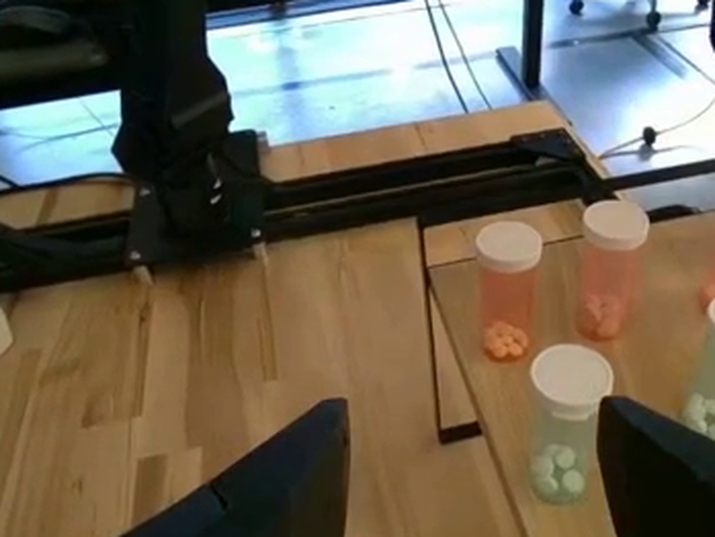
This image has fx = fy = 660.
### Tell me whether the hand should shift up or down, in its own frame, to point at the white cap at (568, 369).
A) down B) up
A

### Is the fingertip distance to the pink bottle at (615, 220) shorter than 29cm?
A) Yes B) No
A

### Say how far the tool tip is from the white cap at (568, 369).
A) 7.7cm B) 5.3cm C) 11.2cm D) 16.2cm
C

